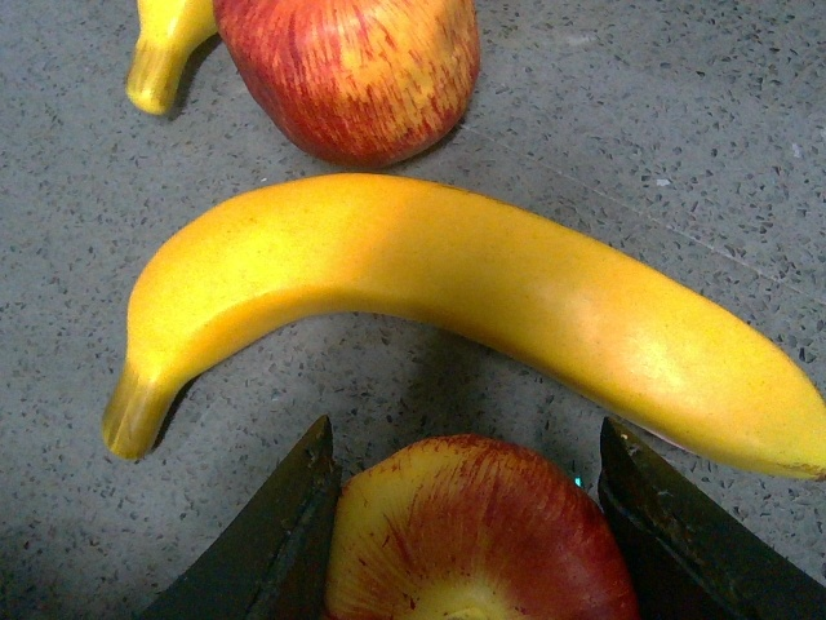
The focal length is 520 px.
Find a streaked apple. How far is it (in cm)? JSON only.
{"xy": [365, 83], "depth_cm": 12.6}
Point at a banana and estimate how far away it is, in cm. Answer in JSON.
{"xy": [454, 258], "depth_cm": 12.6}
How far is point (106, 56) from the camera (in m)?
0.215
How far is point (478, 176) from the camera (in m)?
0.169
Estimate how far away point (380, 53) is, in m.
0.121
